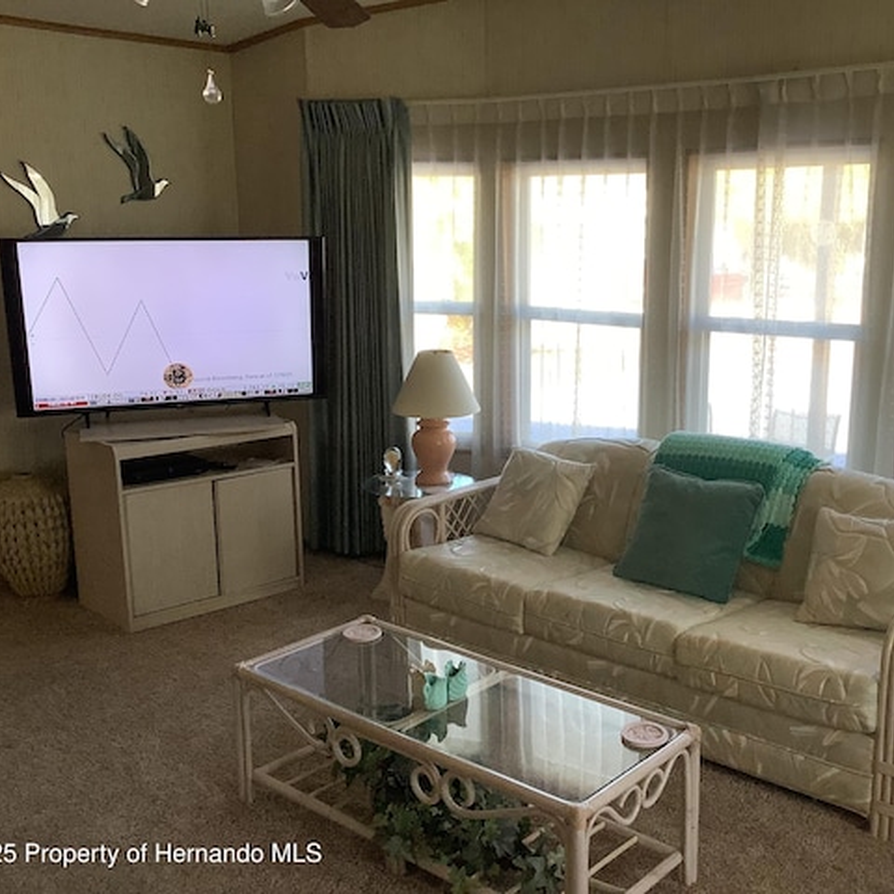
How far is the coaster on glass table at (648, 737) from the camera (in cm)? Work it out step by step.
Endpoints: (621, 735), (670, 735)
Real size ≈ 12.0 cm
Apparent size = 670 − 621 = 49 px
Focal length ≈ 1060 px
Depth = focal length × real size / apparent size = 1060 × 12.0 / 49 = 259.6 cm
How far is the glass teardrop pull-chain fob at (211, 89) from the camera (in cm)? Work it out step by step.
Endpoints: (206, 69), (219, 103)
Real size ≈ 9.2 cm
Apparent size = √((219 − 206)² + (103 − 69)²) = 36 px
Depth = focal length × real size / apparent size = 1060 × 9.2 / 36 = 270.9 cm
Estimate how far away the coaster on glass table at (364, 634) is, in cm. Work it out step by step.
Endpoints: (341, 633), (383, 633)
Real size ≈ 12.9 cm
Apparent size = 383 − 341 = 42 px
Depth = focal length × real size / apparent size = 1060 × 12.9 / 42 = 325.6 cm
